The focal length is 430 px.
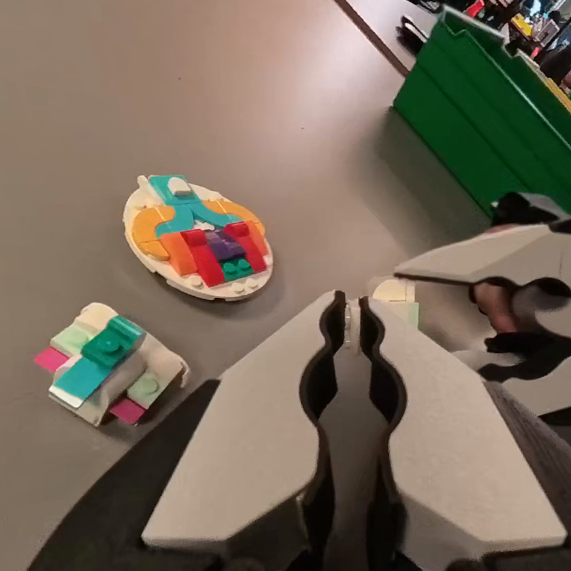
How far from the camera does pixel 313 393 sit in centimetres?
9.5

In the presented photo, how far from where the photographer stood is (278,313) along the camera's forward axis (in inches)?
8.21

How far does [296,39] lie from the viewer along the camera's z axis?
0.464 m

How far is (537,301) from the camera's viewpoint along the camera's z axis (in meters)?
0.190

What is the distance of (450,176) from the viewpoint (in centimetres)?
47.1

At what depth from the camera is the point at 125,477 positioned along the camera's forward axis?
0.076 metres

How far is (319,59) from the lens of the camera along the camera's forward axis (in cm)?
46.5

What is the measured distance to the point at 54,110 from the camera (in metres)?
0.223

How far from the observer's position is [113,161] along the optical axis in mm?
220
